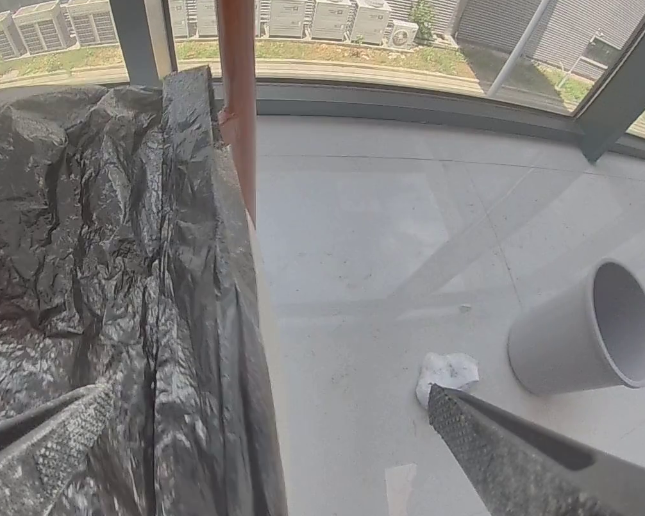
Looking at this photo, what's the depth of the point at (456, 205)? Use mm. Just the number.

813

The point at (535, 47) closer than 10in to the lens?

No

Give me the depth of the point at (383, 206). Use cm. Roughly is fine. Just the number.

76

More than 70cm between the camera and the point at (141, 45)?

No

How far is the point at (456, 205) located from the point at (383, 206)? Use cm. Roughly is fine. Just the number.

20

